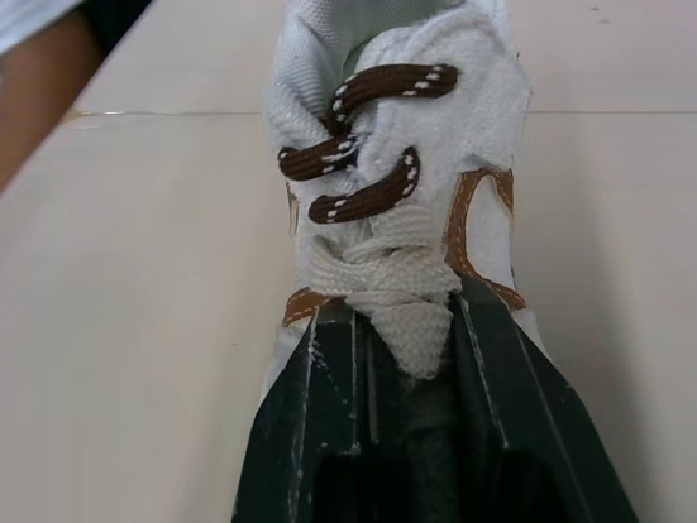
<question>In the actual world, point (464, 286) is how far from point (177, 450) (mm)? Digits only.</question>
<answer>118</answer>
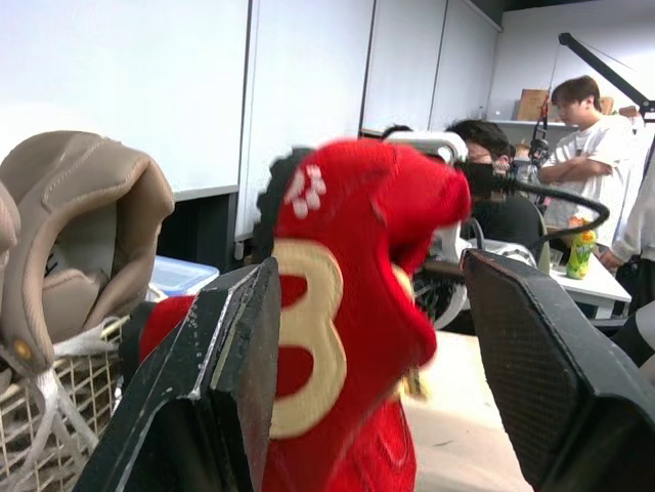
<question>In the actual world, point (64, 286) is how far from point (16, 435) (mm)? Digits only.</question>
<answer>62</answer>
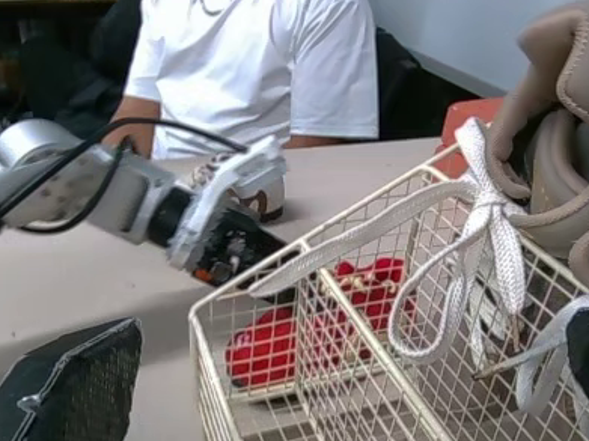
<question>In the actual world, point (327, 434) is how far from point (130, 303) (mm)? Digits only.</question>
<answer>204</answer>
